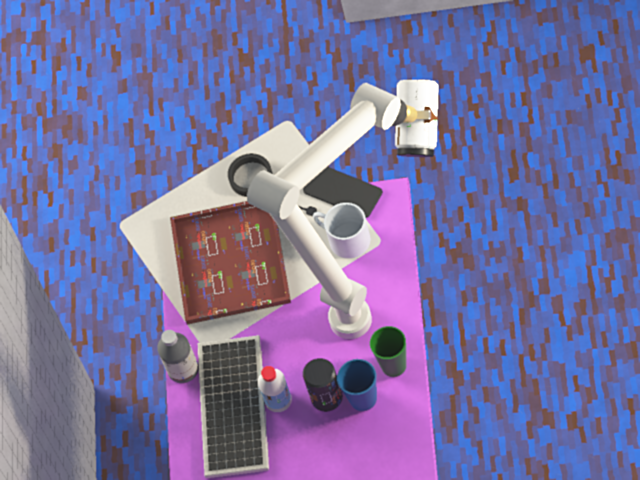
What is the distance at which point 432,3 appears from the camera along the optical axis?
6459 millimetres

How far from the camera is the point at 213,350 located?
16.924ft

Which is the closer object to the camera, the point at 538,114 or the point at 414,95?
the point at 414,95

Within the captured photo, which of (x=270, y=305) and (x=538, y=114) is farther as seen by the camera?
(x=538, y=114)

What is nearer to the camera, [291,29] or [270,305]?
[270,305]

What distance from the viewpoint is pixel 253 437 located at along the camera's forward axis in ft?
16.570

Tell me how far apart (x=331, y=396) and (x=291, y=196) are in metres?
0.640

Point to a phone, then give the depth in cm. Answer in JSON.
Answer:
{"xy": [343, 190], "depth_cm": 530.7}

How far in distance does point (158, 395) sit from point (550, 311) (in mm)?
970

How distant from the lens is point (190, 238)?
5310 millimetres

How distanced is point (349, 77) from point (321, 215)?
127.9cm

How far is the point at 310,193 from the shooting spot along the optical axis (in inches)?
209.27

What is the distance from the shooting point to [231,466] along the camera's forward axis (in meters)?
5.027

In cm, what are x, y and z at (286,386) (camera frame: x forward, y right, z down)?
(503.8, -6.7, 29.5)

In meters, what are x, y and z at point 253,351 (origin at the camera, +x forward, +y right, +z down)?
(5.144, -0.137, 0.229)

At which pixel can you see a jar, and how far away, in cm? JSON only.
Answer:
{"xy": [417, 131], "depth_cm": 496.5}

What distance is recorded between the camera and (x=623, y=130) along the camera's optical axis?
245.74 inches

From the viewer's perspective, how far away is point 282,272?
522.1 centimetres

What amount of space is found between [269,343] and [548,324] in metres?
1.069
